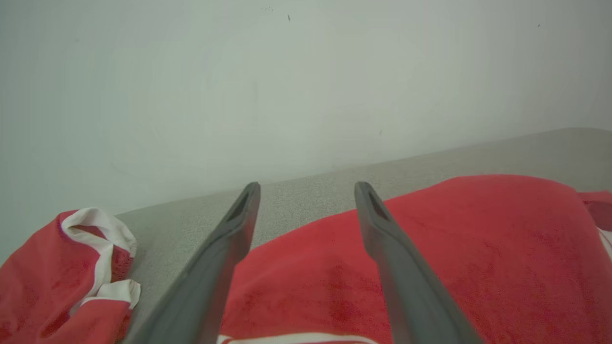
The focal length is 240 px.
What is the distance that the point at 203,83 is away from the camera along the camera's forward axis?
456 mm

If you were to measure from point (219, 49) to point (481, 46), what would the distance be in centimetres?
55.1

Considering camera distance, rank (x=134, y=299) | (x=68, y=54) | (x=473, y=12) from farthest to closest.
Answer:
1. (x=473, y=12)
2. (x=68, y=54)
3. (x=134, y=299)

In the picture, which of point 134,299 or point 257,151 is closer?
point 134,299

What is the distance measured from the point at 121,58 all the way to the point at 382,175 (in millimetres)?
500

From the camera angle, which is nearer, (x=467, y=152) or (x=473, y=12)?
(x=467, y=152)

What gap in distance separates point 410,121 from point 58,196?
0.82 metres

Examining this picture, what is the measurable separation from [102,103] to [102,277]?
1.275 ft

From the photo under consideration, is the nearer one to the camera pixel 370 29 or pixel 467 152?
pixel 467 152

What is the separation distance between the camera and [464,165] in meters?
0.37

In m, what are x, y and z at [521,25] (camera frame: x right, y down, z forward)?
(0.474, -0.324, 0.508)

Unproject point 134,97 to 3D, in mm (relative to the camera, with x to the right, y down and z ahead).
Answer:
(-327, -143, 446)

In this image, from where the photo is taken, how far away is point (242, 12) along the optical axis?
421mm

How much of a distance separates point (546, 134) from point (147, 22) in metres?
0.78

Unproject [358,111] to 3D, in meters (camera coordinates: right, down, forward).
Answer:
(0.116, -0.134, 0.530)

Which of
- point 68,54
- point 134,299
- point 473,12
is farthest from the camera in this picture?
point 473,12

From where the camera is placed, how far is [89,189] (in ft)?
1.65

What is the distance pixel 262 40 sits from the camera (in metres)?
0.44

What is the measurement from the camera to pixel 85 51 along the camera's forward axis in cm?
40.1

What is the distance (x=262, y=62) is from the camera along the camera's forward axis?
0.46 m

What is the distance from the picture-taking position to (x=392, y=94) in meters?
0.53

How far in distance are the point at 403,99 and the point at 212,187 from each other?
480 millimetres

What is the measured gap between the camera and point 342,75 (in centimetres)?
49.2
